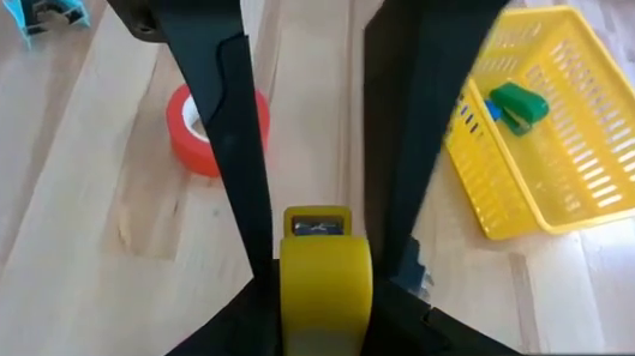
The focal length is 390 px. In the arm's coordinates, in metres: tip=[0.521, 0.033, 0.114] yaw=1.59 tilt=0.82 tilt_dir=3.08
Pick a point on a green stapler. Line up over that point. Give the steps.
Green stapler: pixel (517, 106)
Going straight down, the gripper lands at: (323, 280)
Gap right in the picture ≈ 0.168 m
Gap up in the picture ≈ 0.166 m
Picture right, in the arm's axes = (cos(yaw), sin(yaw)) = (cos(1.59), sin(1.59)) = (-0.019, 1.000)
Picture up, in the arm's axes = (-sin(yaw), cos(yaw)) = (-1.000, -0.019)
Move = gap right · picture right + gap up · picture up = 0.168 · (-0.019, 1.000) + 0.166 · (-1.000, -0.019) = (-0.169, 0.165) m
New position = tip + move = (0.521, 0.033) + (-0.169, 0.165) = (0.352, 0.198) m
Length of the move = √((-0.169)² + 0.165²) = 0.236 m
Lined up already (within 0.02 m)? 0.236 ≥ 0.02, so no
